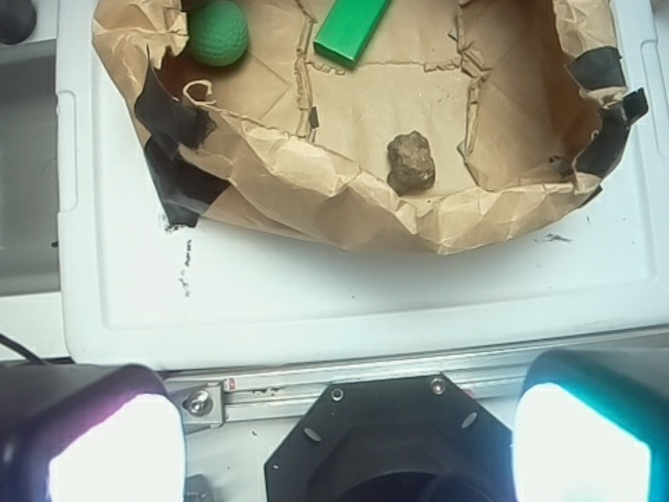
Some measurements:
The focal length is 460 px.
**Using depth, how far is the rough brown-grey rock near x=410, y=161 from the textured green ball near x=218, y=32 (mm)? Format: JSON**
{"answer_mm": 142}

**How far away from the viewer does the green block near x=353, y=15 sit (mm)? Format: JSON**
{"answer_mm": 288}

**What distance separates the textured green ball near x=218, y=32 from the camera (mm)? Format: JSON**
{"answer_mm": 271}

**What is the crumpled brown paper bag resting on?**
It is resting on a white plastic surface.

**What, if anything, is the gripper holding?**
The gripper is not holding anything.

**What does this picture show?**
A robot's wrist camera looks down at an open, torn brown paper bag on a white plastic surface, with a few small objects inside the bag.

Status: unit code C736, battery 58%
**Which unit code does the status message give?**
C736

